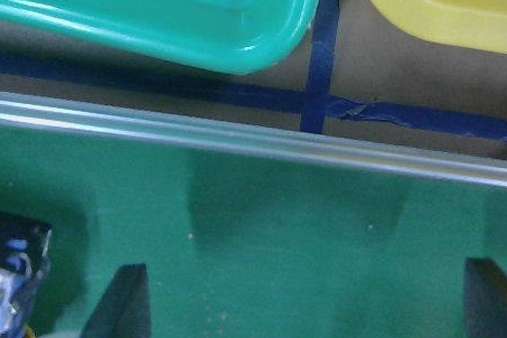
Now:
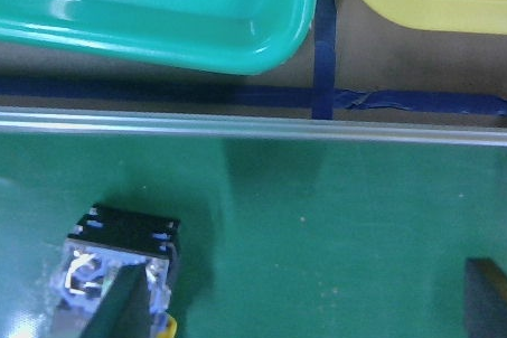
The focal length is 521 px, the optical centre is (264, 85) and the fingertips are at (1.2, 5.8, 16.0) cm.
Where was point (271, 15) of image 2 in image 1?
[266, 8]
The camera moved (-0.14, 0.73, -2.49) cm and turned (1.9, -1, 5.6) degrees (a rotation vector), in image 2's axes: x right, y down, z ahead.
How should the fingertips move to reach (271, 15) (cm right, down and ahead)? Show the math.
In image 1: (266, 8)
Lens distortion: small
Corrected for the turn = (266, 8) rotated by (-1.9, 1, -5.6) degrees = (268, 25)
Shift in y = 25 - 15 = 10 px
Pixels from centre = 25 - 85 = -60 px
Depth = (focal length * move down - pixels from centre * move ahead) / shift = (521 * 0.73 - (-60) * (-2.49)) / 10 = (380.33 - 149.4) / 10 = 230.93 / 10 = 23.1 cm
Right of the camera = (x - centre x) * depth / focal length = (271 - 264) * 23.1 / 521 = 0.3 cm
Down from the camera = (y - centre y) * depth / focal length = (15 - 85) * 23.1 / 521 = -3.1 cm
From the fingertips = (right, down, depth) - fingertips = (0.3, -3.1, 23.1) - (1.2, 5.8, 16.0) = (-0.9, -8.9, 7.1) cm
Between the fingers? no
